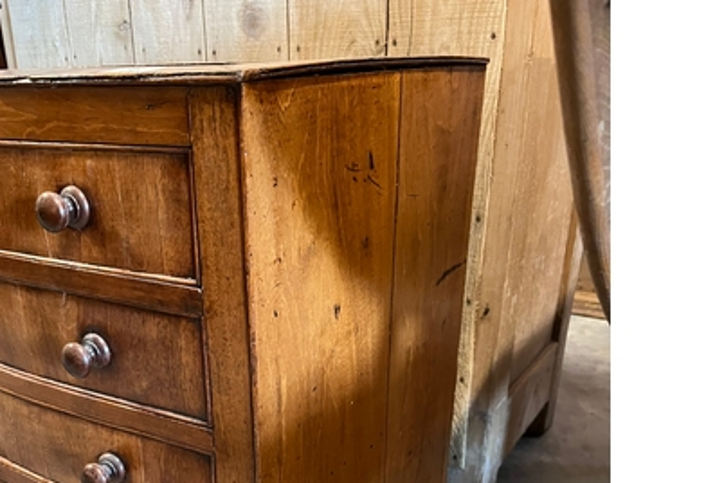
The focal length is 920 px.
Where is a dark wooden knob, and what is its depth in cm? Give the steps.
Pixel: (63, 209)
Edge pixels: (36, 211), (89, 208)
Span in the image = √((89 - 36)² + (211 - 208)²) = 53 px
True span ≈ 6.3 cm
Distance = focal length × true span / span in the image = 920 × 6.3 / 53 = 109.4 cm
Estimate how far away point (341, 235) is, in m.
1.166
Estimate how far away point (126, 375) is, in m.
1.199
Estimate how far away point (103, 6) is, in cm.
180.6
